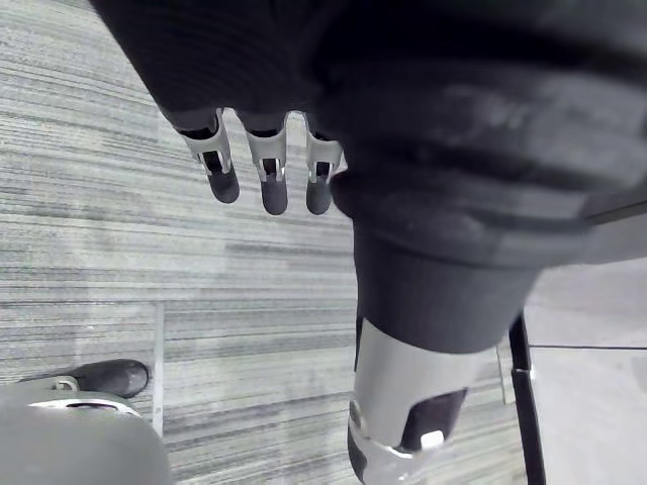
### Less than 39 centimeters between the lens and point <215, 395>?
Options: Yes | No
No

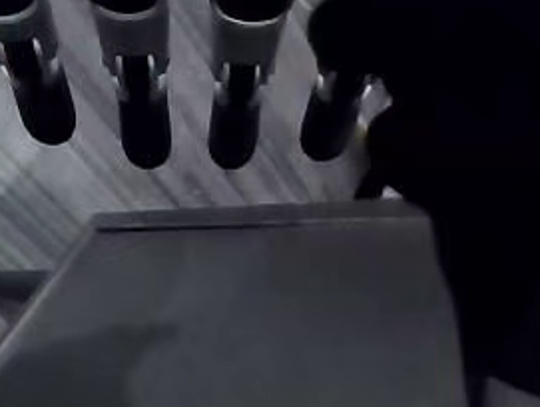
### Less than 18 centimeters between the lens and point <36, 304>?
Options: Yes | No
No

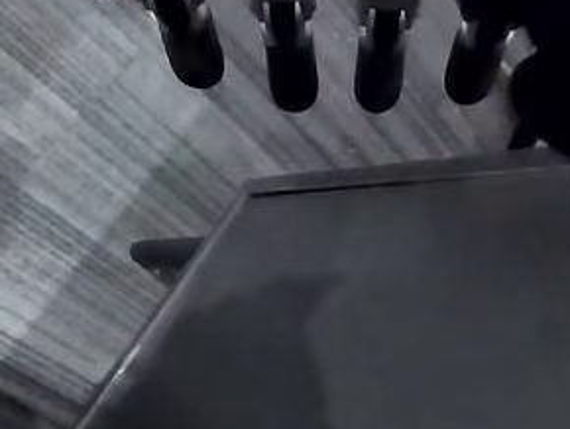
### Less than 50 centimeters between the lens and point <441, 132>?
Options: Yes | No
No

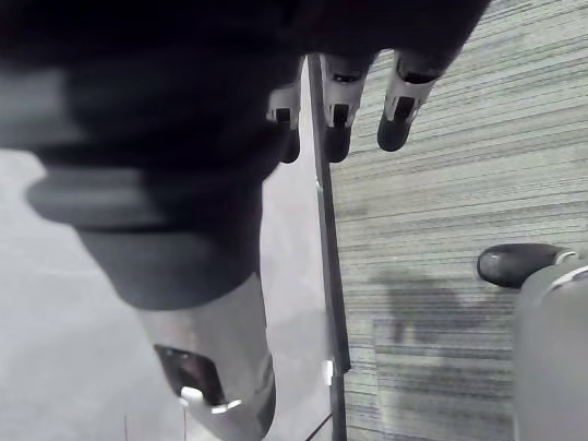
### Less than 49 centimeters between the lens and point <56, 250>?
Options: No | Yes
Yes

